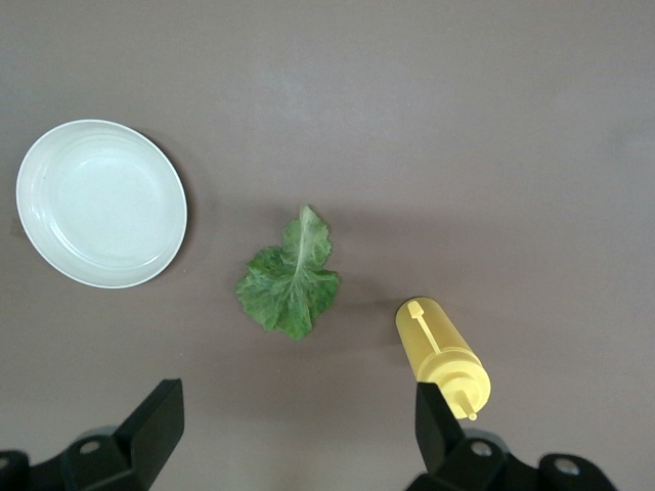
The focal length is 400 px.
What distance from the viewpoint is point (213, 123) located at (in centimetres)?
46.0

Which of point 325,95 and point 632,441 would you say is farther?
point 632,441

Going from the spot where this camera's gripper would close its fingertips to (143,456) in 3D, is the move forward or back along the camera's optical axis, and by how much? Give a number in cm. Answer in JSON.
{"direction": "back", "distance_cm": 4.6}

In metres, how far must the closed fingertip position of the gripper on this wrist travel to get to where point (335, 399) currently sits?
0.409

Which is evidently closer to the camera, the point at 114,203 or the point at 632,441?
the point at 114,203

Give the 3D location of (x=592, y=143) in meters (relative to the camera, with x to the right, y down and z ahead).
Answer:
(0.310, -0.123, 0.465)

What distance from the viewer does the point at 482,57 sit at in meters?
0.443

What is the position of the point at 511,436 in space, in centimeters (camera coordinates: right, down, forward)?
(25.7, 26.9, 55.7)

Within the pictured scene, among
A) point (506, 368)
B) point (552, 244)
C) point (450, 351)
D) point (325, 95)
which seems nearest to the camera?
point (450, 351)

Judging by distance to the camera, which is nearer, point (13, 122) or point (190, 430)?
point (13, 122)

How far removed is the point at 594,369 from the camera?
1.749ft

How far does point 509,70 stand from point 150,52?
15.98 inches

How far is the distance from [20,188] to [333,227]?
36.8cm

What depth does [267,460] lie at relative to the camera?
1.860 feet

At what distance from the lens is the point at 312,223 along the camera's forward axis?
479mm

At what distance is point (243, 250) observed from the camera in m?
0.496

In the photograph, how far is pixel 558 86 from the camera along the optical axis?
45.0cm

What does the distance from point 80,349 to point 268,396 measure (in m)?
0.260

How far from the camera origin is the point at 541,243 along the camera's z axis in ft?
1.616

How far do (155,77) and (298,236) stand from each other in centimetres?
24.5

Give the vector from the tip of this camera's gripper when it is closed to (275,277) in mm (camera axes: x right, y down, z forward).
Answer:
(-55, -22, 321)

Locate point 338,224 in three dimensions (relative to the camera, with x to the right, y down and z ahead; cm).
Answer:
(1.0, -2.8, 48.8)

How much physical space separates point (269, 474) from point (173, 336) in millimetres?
249

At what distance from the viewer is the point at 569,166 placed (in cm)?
47.1

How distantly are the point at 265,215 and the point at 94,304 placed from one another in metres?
0.256

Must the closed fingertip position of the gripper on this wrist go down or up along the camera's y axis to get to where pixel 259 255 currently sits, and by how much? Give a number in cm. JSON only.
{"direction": "up", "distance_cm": 5.0}

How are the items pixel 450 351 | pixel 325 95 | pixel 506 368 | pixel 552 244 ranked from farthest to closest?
pixel 506 368 > pixel 552 244 > pixel 325 95 > pixel 450 351
